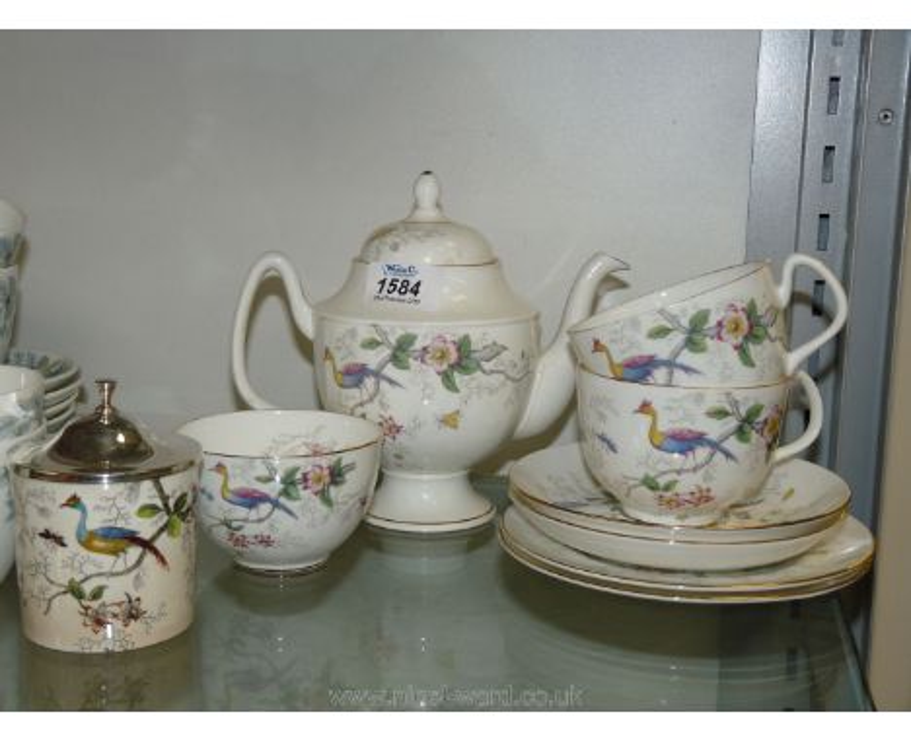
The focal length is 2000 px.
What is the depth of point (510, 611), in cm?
89.3
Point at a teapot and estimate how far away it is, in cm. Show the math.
Pixel: (431, 358)
Edges: (364, 246), (493, 514)
Size in pixels = √((493 - 364)² + (514 - 246)²) = 297 px
True size ≈ 14.2 cm
Depth = focal length × true size / size in pixels = 2000 × 14.2 / 297 = 95.6 cm
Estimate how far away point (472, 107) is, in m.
1.045
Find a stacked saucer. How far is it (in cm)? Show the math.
Pixel: (688, 557)
Edges: (501, 522), (871, 549)
Size in pixels = √((871 - 501)² + (549 - 522)²) = 371 px
True size ≈ 16.3 cm
Depth = focal length × true size / size in pixels = 2000 × 16.3 / 371 = 87.9 cm
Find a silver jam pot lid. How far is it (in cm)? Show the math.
Pixel: (108, 450)
Edges: (12, 463), (199, 446)
Size in pixels = √((199 - 12)² + (463 - 446)²) = 188 px
True size ≈ 7.8 cm
Depth = focal length × true size / size in pixels = 2000 × 7.8 / 188 = 83.0 cm
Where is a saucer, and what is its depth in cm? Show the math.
Pixel: (697, 584)
Edges: (503, 545), (865, 572)
Size in pixels = √((865 - 503)² + (572 - 545)²) = 363 px
True size ≈ 15.8 cm
Depth = focal length × true size / size in pixels = 2000 × 15.8 / 363 = 87.1 cm
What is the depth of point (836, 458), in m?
1.042
